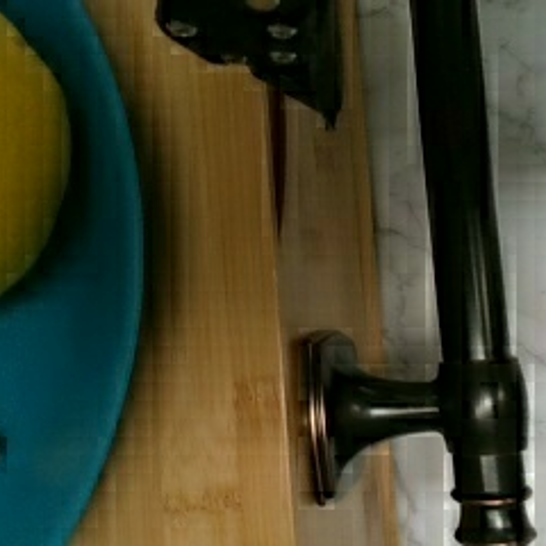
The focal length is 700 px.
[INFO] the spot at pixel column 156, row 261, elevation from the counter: 132mm.
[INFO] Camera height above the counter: 305mm.
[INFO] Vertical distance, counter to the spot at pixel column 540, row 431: 0mm.
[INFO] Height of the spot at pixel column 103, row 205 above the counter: 147mm.
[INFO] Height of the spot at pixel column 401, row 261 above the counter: 0mm.
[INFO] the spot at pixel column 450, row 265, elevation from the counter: 89mm.
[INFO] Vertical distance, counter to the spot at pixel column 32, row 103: 170mm.
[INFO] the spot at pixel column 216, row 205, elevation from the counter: 132mm.
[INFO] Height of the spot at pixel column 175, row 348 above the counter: 132mm.
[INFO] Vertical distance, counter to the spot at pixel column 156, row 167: 133mm.
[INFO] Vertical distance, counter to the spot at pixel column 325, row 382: 106mm.
